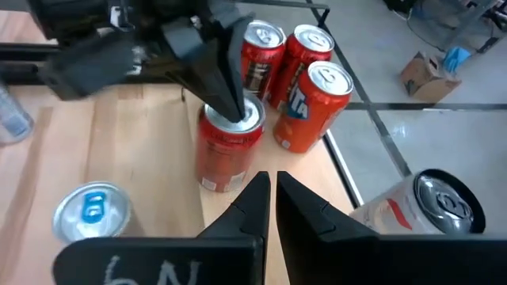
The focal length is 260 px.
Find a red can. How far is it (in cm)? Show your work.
Position in the image: (228, 150)
Edge pixels: (196, 138), (256, 145)
Span in pixels = sqrt((256 - 196)^2 + (145 - 138)^2) = 60 px
Physical span ≈ 5.5 cm
Depth = focal length * physical span / span in pixels = 260 * 5.5 / 60 = 23.8 cm
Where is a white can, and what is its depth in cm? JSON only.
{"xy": [428, 209], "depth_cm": 17.9}
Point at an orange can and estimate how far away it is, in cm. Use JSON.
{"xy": [310, 107], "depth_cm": 29.1}
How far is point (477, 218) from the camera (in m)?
0.181
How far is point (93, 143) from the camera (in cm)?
36.1
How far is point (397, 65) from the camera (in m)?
2.228
